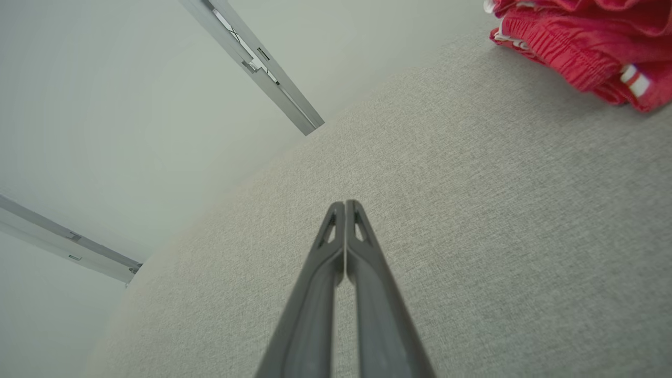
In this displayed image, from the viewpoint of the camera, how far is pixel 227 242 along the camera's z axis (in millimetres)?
371

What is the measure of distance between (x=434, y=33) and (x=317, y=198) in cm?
58.0

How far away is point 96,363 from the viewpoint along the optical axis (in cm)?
42.3

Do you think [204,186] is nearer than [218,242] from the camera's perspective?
No

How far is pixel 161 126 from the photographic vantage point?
2.409ft

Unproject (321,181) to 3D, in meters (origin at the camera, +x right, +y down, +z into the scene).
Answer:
(-0.017, -0.008, 0.317)

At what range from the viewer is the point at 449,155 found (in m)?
0.225

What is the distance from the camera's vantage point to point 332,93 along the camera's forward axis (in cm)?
71.3

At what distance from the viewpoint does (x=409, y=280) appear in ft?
0.597

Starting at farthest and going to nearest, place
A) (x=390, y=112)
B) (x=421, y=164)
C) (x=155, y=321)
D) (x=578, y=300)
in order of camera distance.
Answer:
(x=155, y=321) → (x=390, y=112) → (x=421, y=164) → (x=578, y=300)

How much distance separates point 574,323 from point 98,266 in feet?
4.379

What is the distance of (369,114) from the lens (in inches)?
14.08

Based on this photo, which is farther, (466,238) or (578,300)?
(466,238)

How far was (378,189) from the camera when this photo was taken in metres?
0.249

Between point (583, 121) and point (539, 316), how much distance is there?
139 millimetres

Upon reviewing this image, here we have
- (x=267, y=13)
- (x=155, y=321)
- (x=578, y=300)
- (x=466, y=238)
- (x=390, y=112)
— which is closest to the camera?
(x=578, y=300)

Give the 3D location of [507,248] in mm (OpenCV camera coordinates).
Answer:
(107, 38, 159)

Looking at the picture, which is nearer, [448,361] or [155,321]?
[448,361]

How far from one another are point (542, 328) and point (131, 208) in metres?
1.152

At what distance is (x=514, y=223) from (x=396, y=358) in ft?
0.501

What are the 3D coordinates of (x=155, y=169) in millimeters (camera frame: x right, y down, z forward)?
(-581, -58, 824)

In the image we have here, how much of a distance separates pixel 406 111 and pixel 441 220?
0.527ft

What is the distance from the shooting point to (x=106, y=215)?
928 mm
